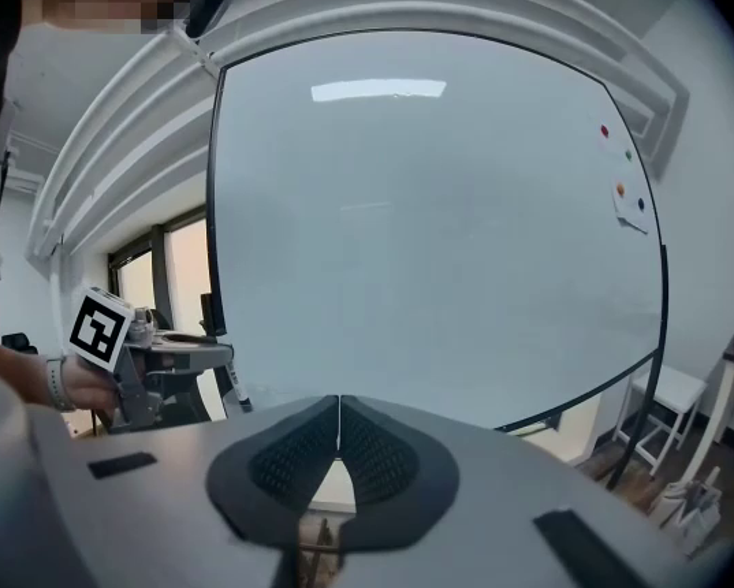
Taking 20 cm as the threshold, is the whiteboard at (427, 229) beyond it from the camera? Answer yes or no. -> yes
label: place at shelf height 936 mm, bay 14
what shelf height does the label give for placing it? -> 936 mm
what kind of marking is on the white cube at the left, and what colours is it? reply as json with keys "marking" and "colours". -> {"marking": "square block-pattern tag", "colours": ["black", "white"]}
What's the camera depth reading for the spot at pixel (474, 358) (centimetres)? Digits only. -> 31.7
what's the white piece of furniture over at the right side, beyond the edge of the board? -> it's a white stool.
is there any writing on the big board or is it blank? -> the board is blank, with no writing on it.
